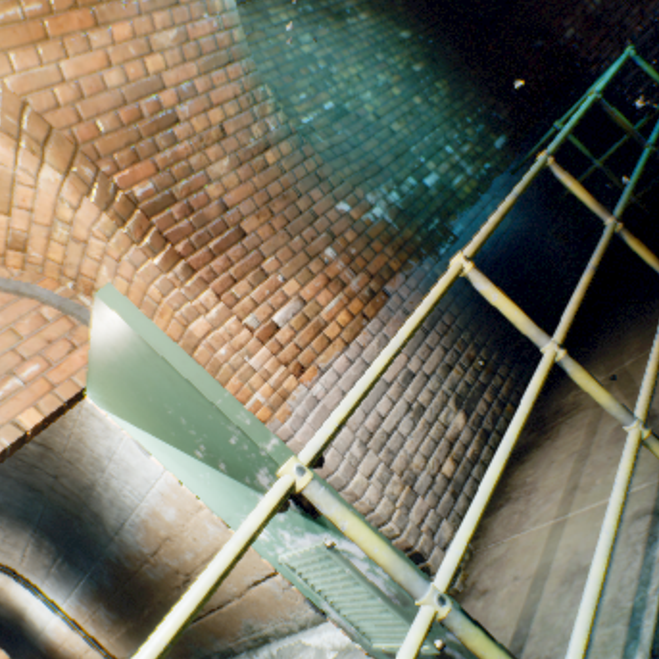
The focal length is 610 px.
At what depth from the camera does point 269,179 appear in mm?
4142

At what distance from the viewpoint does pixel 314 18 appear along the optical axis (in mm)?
5989

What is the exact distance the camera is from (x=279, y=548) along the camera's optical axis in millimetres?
2801

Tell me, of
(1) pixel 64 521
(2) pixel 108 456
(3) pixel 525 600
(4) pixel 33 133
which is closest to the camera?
(3) pixel 525 600

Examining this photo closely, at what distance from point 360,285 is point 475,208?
188cm

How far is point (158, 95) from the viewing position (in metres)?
3.53

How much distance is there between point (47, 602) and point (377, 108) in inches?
264

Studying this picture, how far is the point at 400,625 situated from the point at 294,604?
166 cm

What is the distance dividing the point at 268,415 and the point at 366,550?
166 centimetres

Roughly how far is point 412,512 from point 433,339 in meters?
1.41

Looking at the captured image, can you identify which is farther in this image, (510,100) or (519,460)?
(510,100)

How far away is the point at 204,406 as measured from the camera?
2.25 m

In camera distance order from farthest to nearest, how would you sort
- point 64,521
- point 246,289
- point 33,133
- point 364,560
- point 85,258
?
1. point 64,521
2. point 246,289
3. point 85,258
4. point 33,133
5. point 364,560

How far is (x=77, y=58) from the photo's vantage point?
311cm

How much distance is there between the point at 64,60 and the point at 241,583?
333 centimetres

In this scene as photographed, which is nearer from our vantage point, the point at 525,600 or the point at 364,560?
the point at 364,560

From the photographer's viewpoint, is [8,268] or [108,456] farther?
[108,456]

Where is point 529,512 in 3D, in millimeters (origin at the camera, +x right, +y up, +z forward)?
(1061, -981, 3225)

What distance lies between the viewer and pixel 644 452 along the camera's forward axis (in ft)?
9.16

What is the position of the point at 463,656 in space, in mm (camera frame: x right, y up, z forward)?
(519, -1267, 2290)

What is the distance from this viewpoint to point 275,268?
12.7ft

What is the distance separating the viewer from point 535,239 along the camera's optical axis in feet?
19.0

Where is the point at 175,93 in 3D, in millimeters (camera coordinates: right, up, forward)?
(-886, 1339, 3635)
